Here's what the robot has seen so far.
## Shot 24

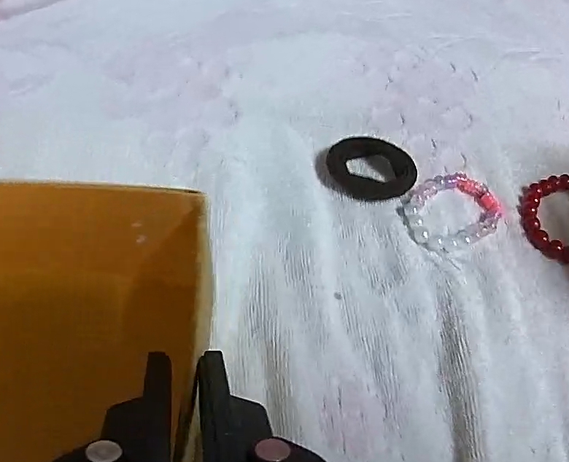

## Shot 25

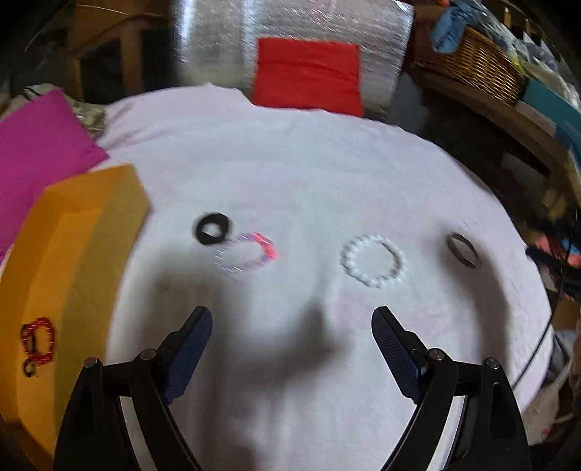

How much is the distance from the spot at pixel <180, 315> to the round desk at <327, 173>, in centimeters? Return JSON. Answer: {"answer_cm": 26.0}
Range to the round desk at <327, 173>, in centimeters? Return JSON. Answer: {"answer_cm": 30.5}
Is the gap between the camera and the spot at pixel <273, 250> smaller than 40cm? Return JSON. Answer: {"answer": true}
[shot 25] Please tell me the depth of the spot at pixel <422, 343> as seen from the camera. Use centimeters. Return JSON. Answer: {"answer_cm": 7.5}
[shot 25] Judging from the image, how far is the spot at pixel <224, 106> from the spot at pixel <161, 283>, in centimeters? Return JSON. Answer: {"answer_cm": 49.9}
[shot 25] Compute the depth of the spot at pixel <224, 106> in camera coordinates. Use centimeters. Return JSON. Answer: {"answer_cm": 47.1}
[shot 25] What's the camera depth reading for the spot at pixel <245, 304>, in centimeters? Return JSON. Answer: {"answer_cm": 17.5}
